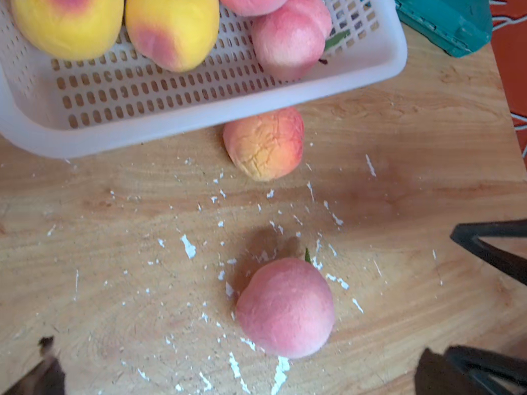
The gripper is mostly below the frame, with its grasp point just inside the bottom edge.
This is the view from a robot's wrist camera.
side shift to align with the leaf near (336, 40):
Right: 12 centimetres
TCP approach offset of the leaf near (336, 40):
33 centimetres
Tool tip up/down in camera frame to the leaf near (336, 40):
Up
